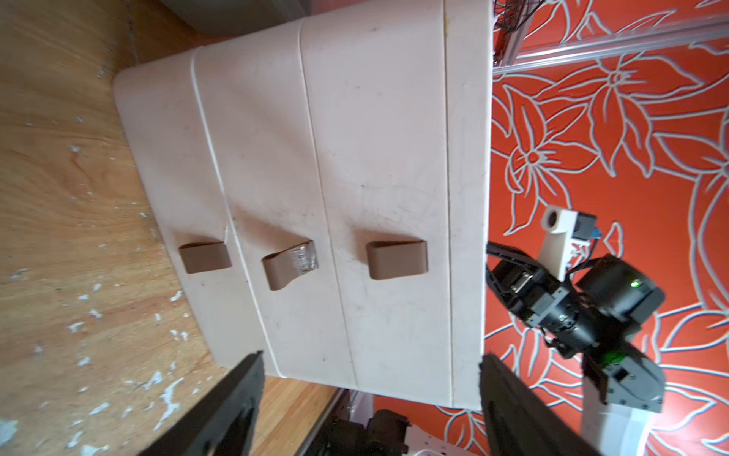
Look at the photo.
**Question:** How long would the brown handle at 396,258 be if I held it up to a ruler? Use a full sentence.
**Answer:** At its longest, the brown handle at 396,258 measures roughly 3.6 cm.

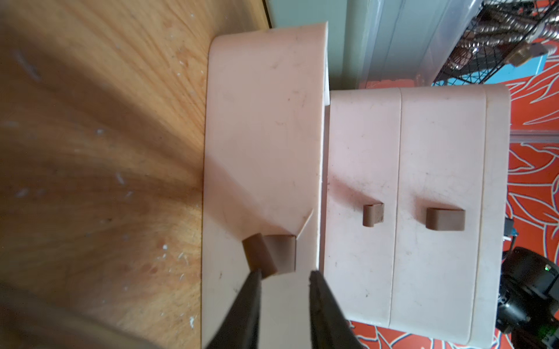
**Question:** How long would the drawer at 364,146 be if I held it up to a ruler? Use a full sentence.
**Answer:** At its longest, the drawer at 364,146 measures roughly 25.4 cm.

